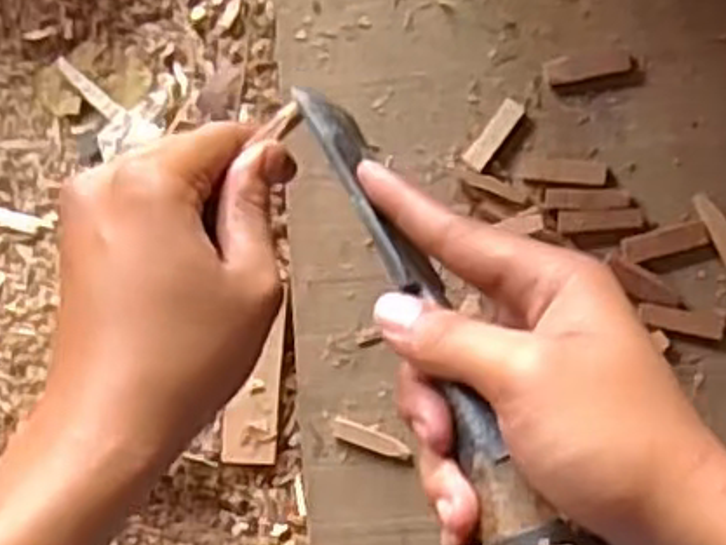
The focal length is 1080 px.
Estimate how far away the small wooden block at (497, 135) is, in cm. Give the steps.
Edge pixels: (522, 102), (469, 170)
Actual span ≈ 5.0 cm
Span in the image = √((522 − 469)² + (170 − 102)²) = 86 px
Distance from the camera = focal length × actual span ÷ span in the image = 1080 × 5.0 ÷ 86 = 62.8 cm
